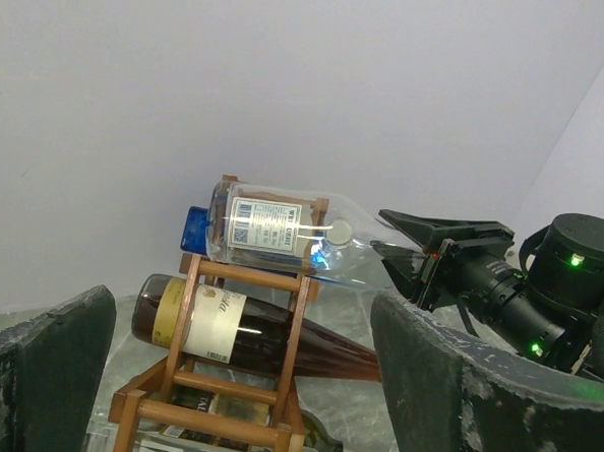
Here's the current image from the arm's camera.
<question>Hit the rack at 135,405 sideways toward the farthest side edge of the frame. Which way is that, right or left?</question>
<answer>right</answer>
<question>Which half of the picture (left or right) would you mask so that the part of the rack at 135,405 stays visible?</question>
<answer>right</answer>
